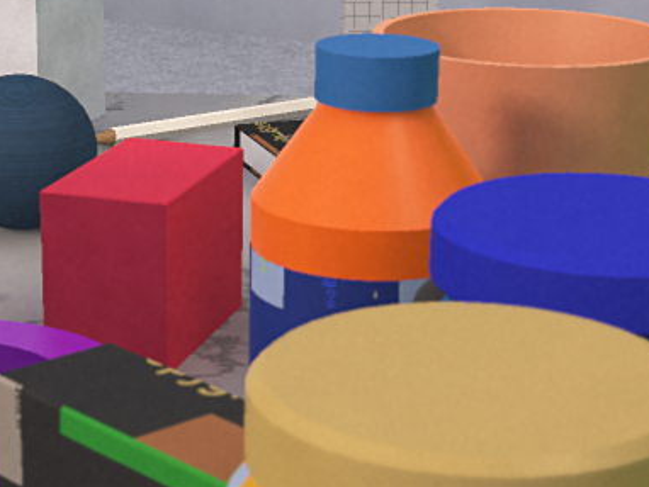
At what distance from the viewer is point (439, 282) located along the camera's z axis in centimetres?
38.0

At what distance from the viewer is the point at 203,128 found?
0.89 meters

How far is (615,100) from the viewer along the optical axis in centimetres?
52.1

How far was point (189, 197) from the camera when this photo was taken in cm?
59.2

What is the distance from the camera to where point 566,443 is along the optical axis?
0.805 ft

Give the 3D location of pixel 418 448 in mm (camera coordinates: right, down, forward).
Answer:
(12, 26, 243)

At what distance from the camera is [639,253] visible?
0.36 metres

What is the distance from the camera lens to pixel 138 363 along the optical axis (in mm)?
362

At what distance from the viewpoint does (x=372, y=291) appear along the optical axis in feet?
1.48

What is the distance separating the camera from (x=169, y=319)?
58.5 centimetres
